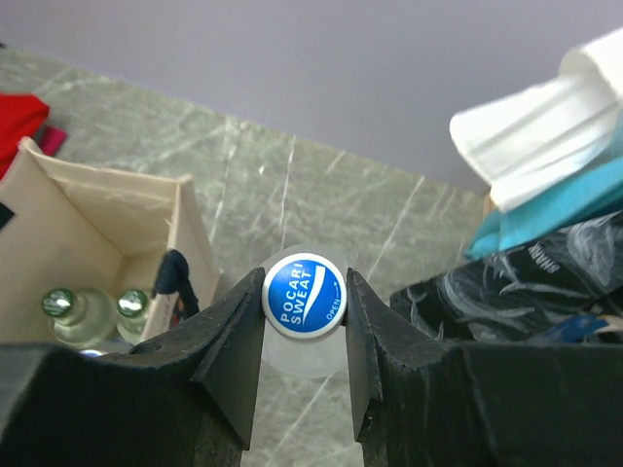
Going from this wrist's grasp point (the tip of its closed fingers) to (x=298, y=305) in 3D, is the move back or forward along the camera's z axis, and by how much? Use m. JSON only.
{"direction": "back", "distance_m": 0.023}

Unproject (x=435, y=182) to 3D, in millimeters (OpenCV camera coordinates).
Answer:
(211, -88, 688)

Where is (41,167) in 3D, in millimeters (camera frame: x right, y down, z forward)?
(-241, -55, 328)

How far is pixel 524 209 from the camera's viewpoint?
12.98 inches

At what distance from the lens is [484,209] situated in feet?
2.222

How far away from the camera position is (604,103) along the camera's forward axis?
9.93 inches

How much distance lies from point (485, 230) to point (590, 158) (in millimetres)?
157

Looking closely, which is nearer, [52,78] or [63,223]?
[63,223]

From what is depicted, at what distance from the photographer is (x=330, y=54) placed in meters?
0.532

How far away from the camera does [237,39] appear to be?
1.804ft

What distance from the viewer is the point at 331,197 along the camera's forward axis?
0.641 metres

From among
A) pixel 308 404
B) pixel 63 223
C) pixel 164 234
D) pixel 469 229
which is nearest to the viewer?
pixel 63 223

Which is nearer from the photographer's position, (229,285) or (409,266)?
(229,285)

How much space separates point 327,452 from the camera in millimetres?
484

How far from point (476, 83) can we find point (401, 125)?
0.130 m

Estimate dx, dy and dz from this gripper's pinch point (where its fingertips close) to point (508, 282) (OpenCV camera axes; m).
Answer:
(0.154, 0.022, 0.148)

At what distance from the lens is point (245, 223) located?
0.599m

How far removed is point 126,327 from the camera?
0.385 metres

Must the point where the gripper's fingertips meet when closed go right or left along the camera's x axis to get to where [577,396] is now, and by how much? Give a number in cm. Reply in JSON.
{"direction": "right", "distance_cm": 2.6}

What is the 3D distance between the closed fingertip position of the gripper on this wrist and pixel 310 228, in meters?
0.464

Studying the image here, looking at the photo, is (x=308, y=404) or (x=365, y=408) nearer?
(x=365, y=408)

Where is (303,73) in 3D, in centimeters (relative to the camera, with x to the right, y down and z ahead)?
(-2.3, -23.6, 57.0)

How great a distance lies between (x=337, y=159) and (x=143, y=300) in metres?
0.417

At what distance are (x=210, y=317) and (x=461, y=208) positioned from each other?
645mm

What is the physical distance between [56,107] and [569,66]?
72.3 centimetres

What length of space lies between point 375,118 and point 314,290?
0.527 metres

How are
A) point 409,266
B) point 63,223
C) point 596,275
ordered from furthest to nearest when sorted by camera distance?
point 409,266 → point 63,223 → point 596,275
